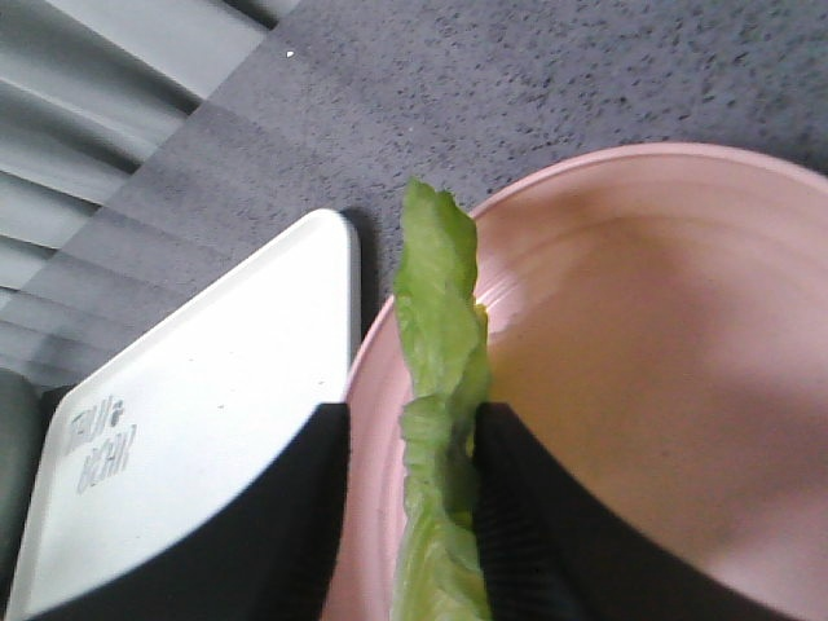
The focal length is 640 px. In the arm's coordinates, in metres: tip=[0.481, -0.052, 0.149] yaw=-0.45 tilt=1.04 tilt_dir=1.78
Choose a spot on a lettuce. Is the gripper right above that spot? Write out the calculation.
Lettuce: at (437, 585)
Where the gripper would land: (431, 452)
Error right in the image ~ -0.017 m
Error up in the image ~ -0.025 m
Image right, in the arm's axes = (cos(yaw), sin(yaw)) = (cos(-0.45), sin(-0.45)) = (0.900, -0.435)
Image up, in the arm's axes = (-sin(yaw), cos(yaw)) = (0.435, 0.900)
Move = error right * image right + error up * image up = -0.017 * (0.900, -0.435) + (-0.025) * (0.435, 0.900) = (-0.026, -0.015) m
Target = tip + move = (0.481, -0.052) + (-0.026, -0.015) = (0.455, -0.067) m
Length of the move = sqrt((-0.026)**2 + (-0.015)**2) = 0.030 m
Lined up (within 0.02 m)? 0.030 >= 0.02, so no
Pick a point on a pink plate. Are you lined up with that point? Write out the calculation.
Pink plate: at (653, 281)
Where the gripper would land: (431, 452)
Error right in the image ~ 0.013 m
Error up in the image ~ 0.055 m
Image right, in the arm's axes = (cos(yaw), sin(yaw)) = (cos(-0.45), sin(-0.45)) = (0.900, -0.435)
Image up, in the arm's axes = (-sin(yaw), cos(yaw)) = (0.435, 0.900)
Move = error right * image right + error up * image up = 0.013 * (0.900, -0.435) + 0.055 * (0.435, 0.900) = (0.036, 0.044) m
Target = tip + move = (0.481, -0.052) + (0.036, 0.044) = (0.517, -0.008) m
Length of the move = sqrt(0.036**2 + 0.044**2) = 0.057 m
Lined up (within 0.02 m)? 0.057 >= 0.02, so no
